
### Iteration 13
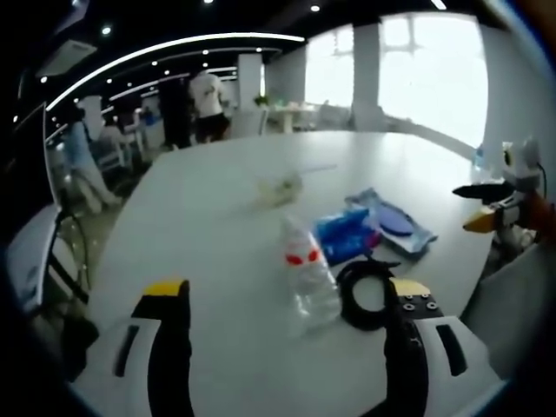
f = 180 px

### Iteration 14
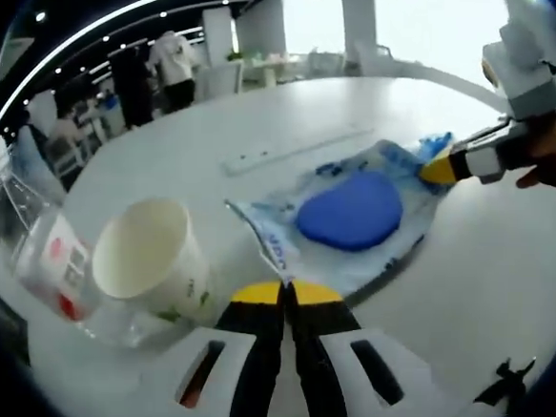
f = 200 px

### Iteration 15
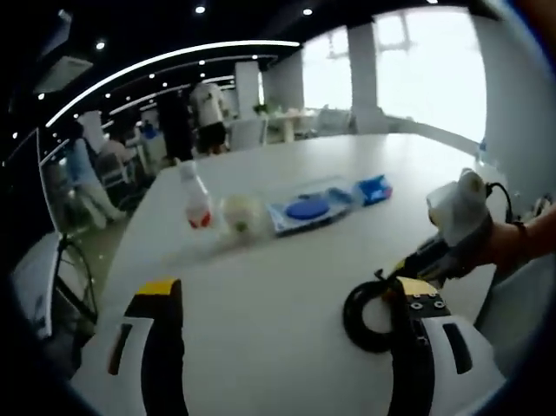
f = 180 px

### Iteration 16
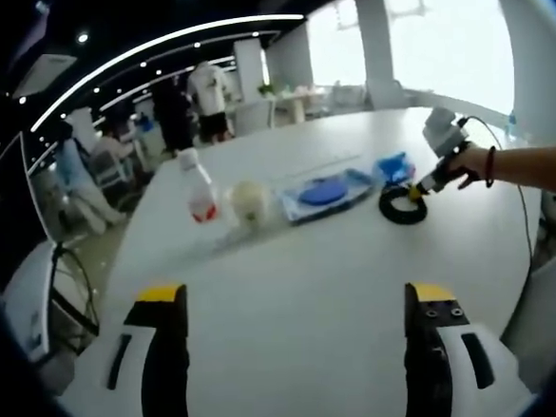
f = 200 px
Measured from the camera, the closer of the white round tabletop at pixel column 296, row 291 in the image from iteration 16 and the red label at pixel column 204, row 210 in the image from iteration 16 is the white round tabletop.
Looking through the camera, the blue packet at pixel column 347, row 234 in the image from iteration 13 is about 0.311 m away.
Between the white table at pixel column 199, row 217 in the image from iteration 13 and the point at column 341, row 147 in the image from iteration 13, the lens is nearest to the white table at pixel column 199, row 217 in the image from iteration 13.
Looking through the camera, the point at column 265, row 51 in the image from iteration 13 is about 4.353 m away.
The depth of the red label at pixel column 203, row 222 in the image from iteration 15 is 0.295 m.
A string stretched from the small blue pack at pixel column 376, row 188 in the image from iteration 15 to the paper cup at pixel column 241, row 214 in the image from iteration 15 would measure 0.380 m.
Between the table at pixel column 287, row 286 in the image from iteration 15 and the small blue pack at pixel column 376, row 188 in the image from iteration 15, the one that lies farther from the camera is the small blue pack.
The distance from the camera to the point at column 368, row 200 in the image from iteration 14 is 0.173 m.
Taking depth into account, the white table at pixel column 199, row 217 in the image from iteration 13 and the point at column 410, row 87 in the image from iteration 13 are 2.801 m apart.
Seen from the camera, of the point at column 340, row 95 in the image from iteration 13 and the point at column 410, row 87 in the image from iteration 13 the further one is the point at column 340, row 95 in the image from iteration 13.
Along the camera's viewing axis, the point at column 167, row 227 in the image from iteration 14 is 0.106 m out.
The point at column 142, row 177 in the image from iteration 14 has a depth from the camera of 0.300 m.
